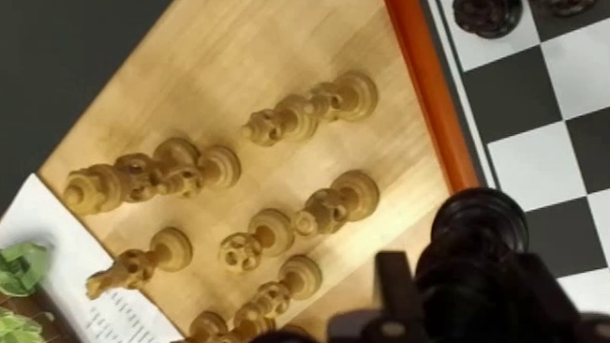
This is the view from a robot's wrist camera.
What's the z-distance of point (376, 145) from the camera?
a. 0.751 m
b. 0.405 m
b. 0.405 m
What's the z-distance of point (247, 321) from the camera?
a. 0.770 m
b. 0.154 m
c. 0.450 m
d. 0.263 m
c. 0.450 m
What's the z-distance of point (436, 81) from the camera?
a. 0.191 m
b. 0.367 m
b. 0.367 m
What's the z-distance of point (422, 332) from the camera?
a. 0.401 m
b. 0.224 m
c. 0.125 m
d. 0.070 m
c. 0.125 m
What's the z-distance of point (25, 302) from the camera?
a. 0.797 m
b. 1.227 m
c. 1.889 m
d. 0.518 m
d. 0.518 m
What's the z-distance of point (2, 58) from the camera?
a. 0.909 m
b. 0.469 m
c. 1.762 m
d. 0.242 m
c. 1.762 m
